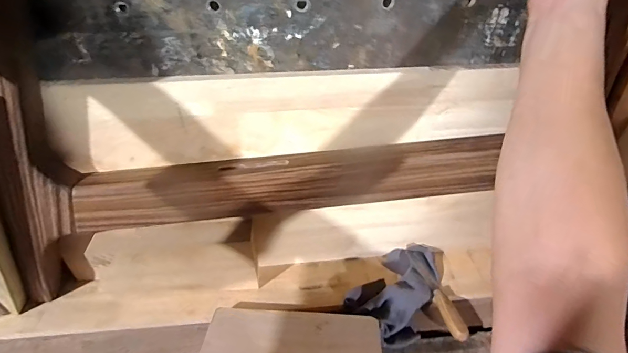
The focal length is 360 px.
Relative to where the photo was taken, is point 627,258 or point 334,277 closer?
point 627,258

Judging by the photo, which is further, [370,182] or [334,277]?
[334,277]

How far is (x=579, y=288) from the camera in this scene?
246 mm

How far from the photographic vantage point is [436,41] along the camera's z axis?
1.474 feet

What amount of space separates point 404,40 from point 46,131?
1.524 ft

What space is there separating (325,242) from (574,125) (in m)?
0.42

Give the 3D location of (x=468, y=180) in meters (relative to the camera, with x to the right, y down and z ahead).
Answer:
(0.221, 0.006, 0.510)

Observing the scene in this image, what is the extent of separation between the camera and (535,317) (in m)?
0.25

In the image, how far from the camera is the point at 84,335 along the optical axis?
0.57 metres

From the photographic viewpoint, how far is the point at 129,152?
0.49m

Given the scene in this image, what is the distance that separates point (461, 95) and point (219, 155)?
0.34 metres

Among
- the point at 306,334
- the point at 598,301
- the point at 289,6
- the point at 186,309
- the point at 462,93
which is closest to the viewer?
the point at 598,301

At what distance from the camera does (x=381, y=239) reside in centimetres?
64.2

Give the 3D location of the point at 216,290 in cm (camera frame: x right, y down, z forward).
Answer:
(-16.4, 19.2, 60.0)

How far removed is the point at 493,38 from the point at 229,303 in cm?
56.3

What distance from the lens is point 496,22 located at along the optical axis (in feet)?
1.46

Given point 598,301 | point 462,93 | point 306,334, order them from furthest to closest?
point 306,334, point 462,93, point 598,301

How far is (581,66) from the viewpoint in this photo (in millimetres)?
305

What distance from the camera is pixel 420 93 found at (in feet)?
1.54

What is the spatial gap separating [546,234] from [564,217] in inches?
0.68

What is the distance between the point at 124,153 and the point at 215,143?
126mm

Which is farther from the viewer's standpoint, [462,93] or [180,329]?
[180,329]

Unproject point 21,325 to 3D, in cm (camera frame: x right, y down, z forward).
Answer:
(-47.8, 24.4, 58.3)
